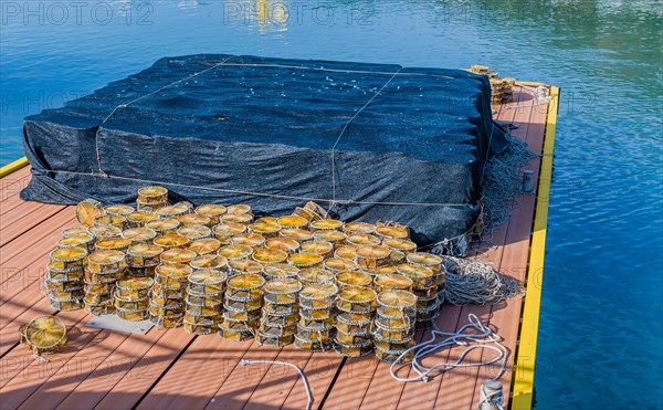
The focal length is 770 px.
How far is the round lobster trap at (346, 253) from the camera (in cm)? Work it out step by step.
Endpoints: (333, 252), (355, 252)
Physical size ~ 29.9 cm
Size in pixels = 355 - 333 = 22 px
Distance from the camera = focal length * physical size / size in pixels = 770 * 29.9 / 22 = 1046.5 cm
